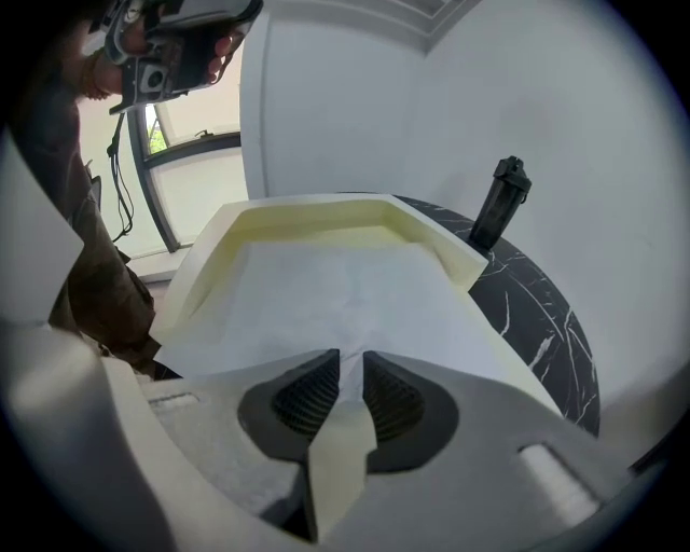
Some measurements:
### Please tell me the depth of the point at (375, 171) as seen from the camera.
approx. 0.913 m

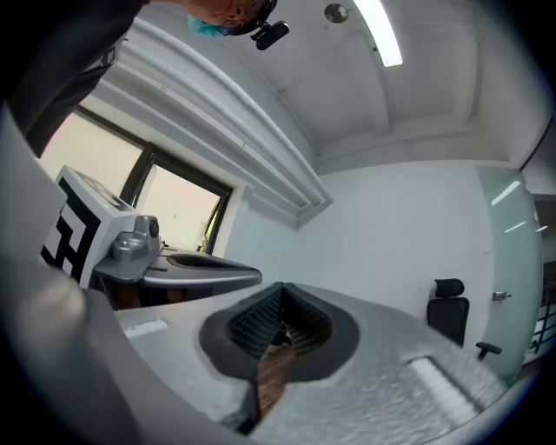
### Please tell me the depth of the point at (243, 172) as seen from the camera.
approx. 1.357 m

